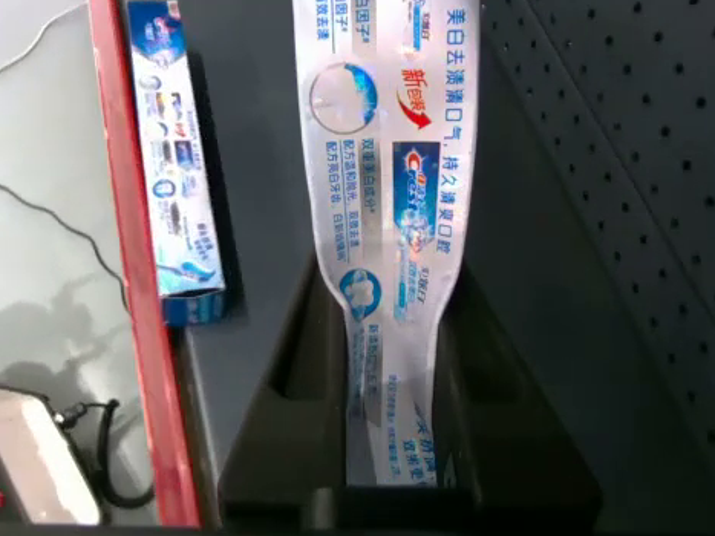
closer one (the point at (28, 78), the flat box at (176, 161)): the flat box at (176, 161)
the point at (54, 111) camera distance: 1204 millimetres
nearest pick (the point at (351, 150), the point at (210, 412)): the point at (351, 150)
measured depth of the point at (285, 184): 328 millimetres
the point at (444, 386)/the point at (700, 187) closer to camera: the point at (444, 386)
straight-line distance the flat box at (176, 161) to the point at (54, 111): 1187 millimetres
